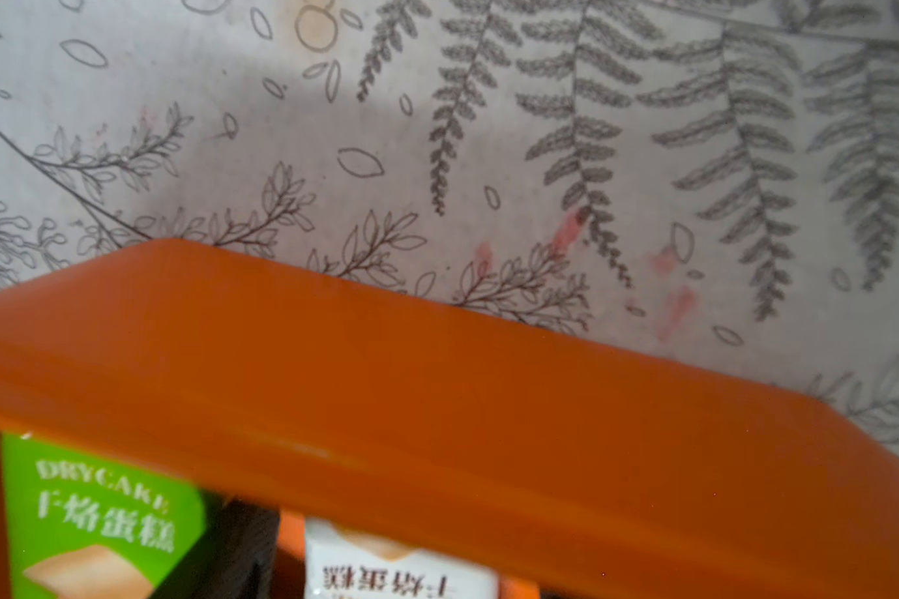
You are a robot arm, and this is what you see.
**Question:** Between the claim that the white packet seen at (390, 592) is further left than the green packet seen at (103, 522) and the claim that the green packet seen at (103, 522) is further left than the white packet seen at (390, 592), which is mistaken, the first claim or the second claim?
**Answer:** the first claim

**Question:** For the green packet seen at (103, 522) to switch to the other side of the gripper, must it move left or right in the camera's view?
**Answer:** right

